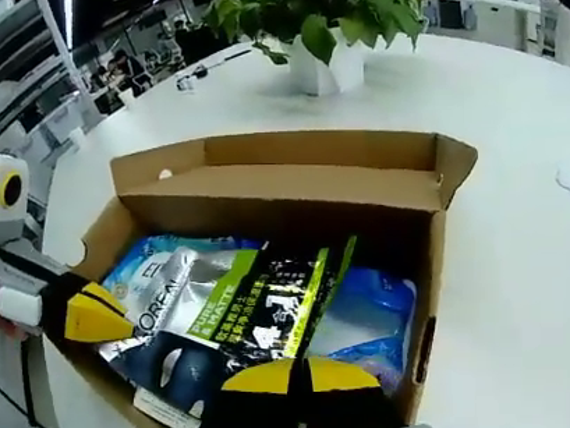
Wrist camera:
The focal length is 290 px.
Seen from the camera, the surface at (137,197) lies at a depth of 25.3cm.
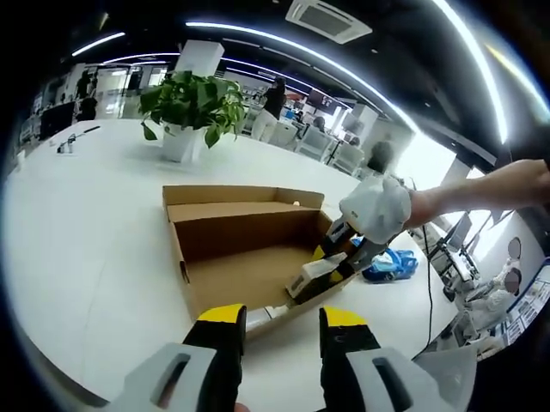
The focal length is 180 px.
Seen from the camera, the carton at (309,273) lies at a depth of 25.3cm.
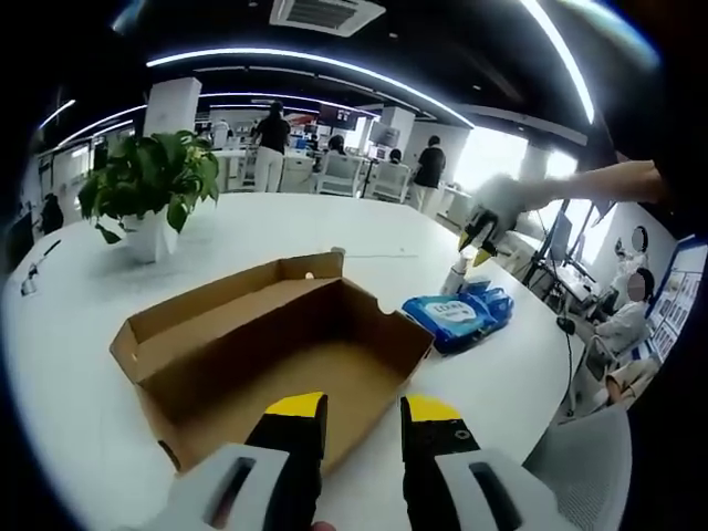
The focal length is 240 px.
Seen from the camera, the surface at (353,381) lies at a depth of 28.9cm.
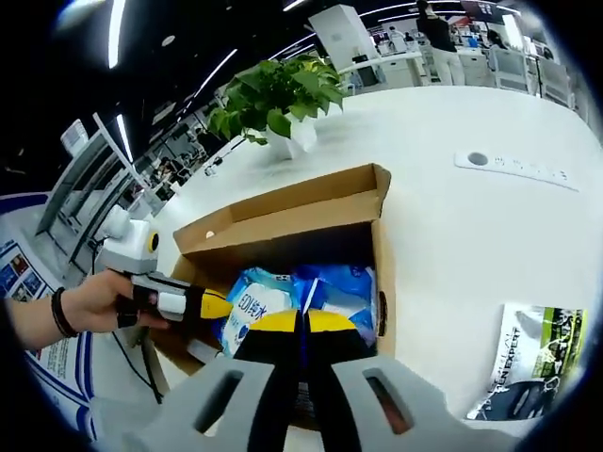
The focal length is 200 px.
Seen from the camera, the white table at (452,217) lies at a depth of 20.2cm.
